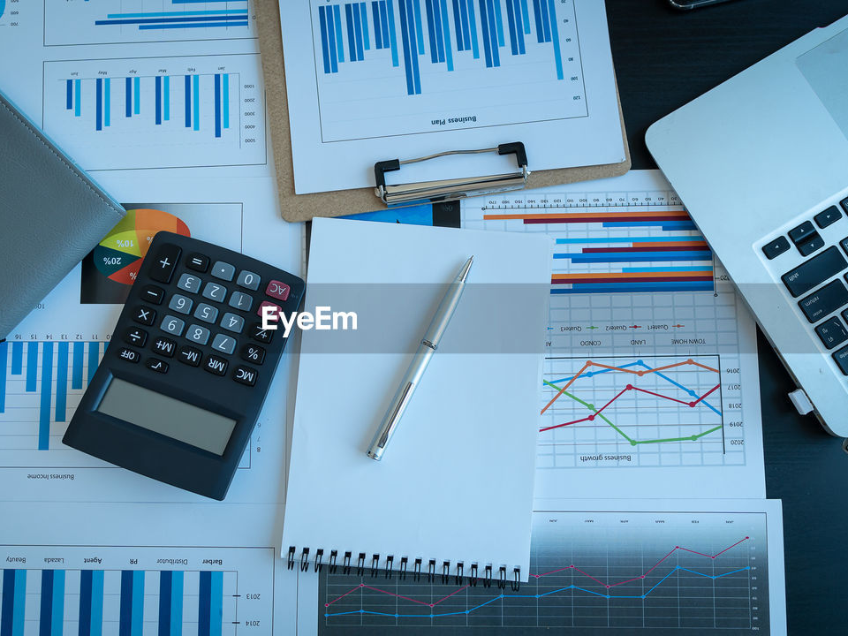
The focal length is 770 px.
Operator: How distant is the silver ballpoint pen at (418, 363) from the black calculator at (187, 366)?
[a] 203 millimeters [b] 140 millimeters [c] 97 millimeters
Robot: b
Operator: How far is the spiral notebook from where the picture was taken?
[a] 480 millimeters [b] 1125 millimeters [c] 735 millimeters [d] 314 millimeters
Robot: a
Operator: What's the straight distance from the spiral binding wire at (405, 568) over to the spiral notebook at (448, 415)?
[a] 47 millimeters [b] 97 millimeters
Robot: b
